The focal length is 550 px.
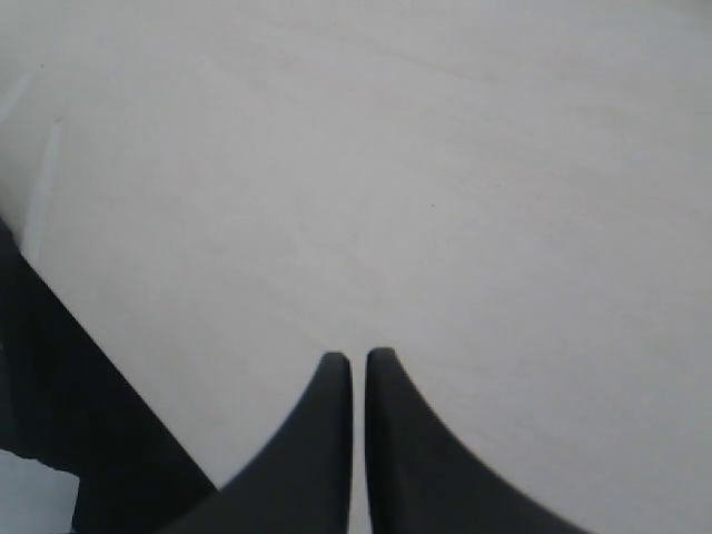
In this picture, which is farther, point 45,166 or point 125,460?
point 45,166

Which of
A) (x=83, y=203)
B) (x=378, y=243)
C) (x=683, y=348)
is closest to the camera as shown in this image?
(x=683, y=348)

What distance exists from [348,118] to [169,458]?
0.706 feet

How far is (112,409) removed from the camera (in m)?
0.33

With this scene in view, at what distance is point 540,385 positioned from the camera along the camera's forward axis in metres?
0.24

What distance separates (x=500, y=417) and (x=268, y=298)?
138mm

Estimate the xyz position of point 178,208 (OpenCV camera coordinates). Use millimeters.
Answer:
(-115, -23, 359)

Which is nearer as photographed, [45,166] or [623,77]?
[623,77]

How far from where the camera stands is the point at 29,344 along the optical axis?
14.17 inches

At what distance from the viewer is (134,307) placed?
34.8 centimetres

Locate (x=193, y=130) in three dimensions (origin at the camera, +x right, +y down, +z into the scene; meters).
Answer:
(-0.110, -0.077, 0.375)

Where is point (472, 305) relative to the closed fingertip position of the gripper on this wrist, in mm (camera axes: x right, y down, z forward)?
(54, -4, 139)

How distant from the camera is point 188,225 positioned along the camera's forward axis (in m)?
0.35

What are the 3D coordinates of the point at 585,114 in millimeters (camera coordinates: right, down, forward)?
(111, -62, 264)

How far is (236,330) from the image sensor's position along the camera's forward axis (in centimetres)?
31.1

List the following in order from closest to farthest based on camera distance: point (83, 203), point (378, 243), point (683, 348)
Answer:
point (683, 348) → point (378, 243) → point (83, 203)

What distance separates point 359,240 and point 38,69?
36.5 centimetres

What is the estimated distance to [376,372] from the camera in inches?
4.13

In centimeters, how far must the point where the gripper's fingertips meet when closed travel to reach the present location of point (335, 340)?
16.5

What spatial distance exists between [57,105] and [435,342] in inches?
14.77

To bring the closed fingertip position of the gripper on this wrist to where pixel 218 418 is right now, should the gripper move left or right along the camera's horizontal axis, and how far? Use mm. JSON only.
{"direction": "left", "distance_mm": 75}

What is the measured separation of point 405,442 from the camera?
0.264 feet

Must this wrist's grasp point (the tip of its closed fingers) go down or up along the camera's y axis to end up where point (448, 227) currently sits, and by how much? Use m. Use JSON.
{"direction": "up", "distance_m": 0.042}

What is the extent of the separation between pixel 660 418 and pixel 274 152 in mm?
243

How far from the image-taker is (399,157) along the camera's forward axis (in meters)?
0.30

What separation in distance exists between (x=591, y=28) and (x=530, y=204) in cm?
9.7

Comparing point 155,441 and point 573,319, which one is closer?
point 573,319
